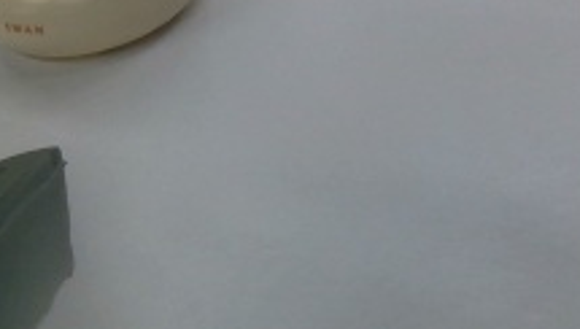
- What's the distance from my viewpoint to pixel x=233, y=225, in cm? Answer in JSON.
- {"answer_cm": 16.9}
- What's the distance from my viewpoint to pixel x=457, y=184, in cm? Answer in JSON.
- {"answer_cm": 17.1}
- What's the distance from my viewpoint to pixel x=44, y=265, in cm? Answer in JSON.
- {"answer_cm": 8.2}
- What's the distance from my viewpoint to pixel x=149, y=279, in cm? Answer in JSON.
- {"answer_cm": 15.9}
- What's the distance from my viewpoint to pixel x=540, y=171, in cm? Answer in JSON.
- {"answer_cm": 17.1}
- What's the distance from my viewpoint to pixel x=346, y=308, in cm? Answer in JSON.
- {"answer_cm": 14.7}
